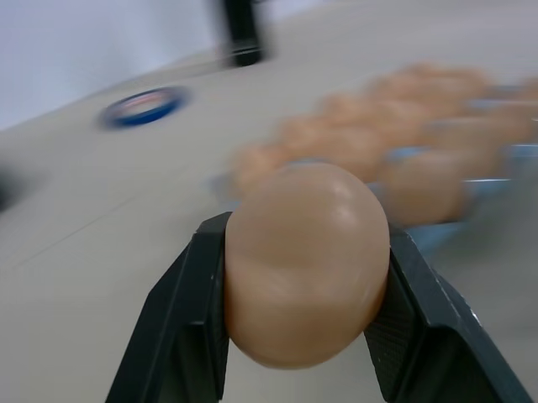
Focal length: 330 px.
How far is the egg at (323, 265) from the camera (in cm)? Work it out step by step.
Physical span ~ 3.3 cm
Edges: (225, 265), (387, 265)
Apparent span = 387 - 225 = 162 px
Depth = focal length * physical span / apparent span = 330 * 3.3 / 162 = 6.7 cm
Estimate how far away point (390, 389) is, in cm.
6.5
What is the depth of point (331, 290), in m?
0.063
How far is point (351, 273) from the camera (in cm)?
6.4
